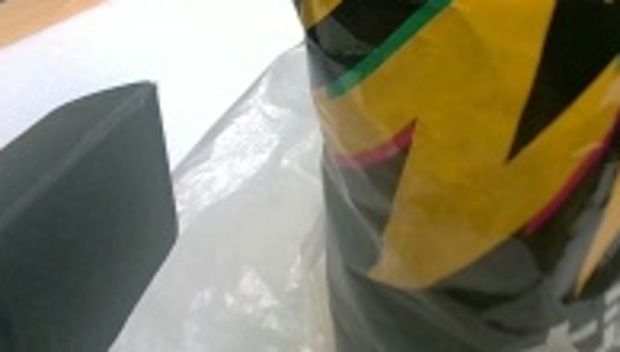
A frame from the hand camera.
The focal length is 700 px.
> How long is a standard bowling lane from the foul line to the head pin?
It is 60 feet, or about 18.3 metres.
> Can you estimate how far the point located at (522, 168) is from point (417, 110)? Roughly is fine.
2 cm
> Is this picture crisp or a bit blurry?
It looks a bit blurry.
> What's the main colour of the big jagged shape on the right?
Yellow
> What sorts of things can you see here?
Printed packaging, clear plastic, a dark angular piece, a white surface
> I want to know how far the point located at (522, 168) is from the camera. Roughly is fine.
10 cm
